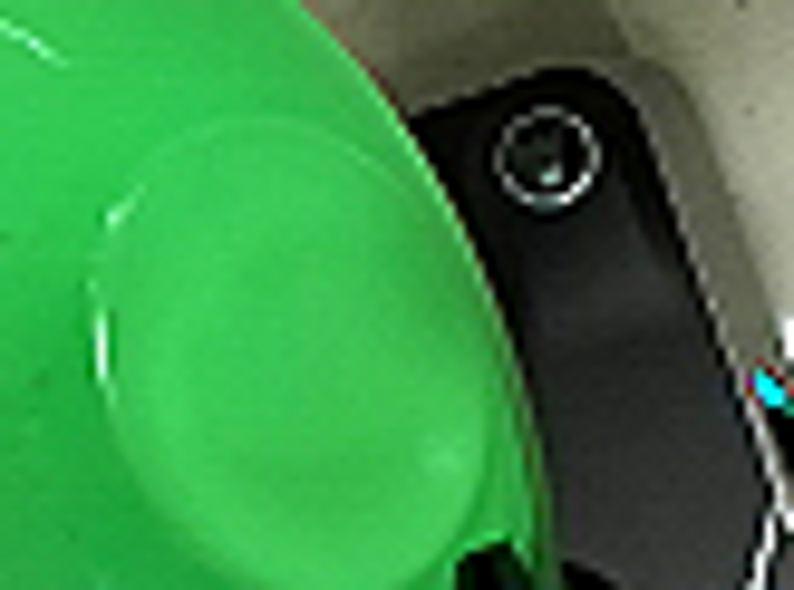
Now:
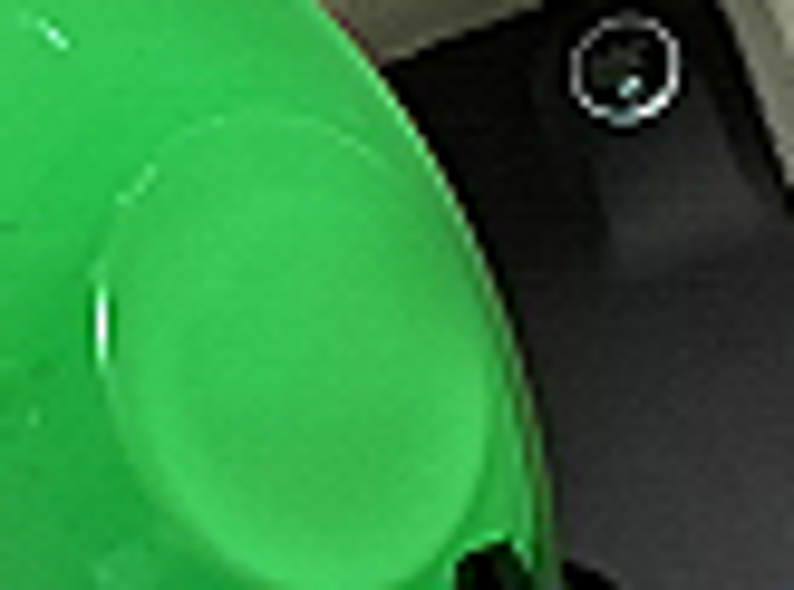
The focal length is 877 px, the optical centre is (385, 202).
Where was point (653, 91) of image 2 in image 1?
[572, 181]
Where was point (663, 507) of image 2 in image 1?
hidden
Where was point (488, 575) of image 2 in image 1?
on the gripper
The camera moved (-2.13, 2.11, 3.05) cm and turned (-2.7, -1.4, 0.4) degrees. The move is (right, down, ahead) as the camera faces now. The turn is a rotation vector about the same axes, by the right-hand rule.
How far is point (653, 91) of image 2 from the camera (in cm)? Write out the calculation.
Match in image 1: (572, 181)
Lens distortion: small
Corrected for the turn = (572, 181) rotated by (2.7, 1.4, -0.4) degrees = (595, 138)
Disparity in x = 595 - 653 = -58 px
Pixels from centre = 595 - 385 = 210 px
Depth = (focal length · move right - pixels from centre · move ahead) / disparity = (877 · (-2.13) - 210 · 3.05) / (-58) = (-1868.01 - 640.5) / (-58) = -2508.51 / (-58) = 43.3 cm
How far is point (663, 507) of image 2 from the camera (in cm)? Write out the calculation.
Match in image 1: hidden, so can't triangulate
Depth ≈ 42.8 cm
